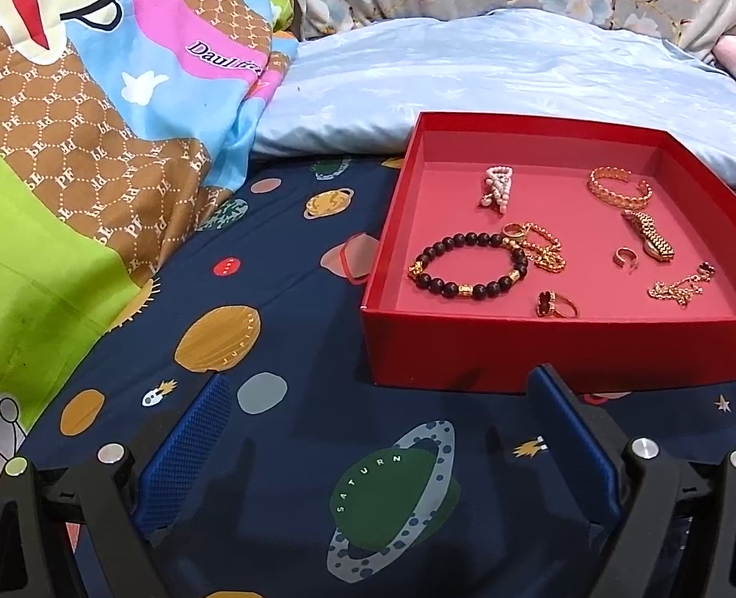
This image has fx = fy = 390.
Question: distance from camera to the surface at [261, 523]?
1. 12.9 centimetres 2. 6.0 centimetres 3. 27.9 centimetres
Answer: 1

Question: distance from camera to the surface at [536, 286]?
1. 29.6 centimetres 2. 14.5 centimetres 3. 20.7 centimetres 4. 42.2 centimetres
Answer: 3

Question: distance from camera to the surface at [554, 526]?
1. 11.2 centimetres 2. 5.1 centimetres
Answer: 1

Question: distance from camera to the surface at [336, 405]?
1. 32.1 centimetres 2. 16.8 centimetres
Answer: 2

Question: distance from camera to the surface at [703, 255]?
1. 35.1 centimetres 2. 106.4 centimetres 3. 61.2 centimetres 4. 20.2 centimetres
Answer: 4

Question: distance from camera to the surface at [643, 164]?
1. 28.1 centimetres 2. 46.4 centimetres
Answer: 1

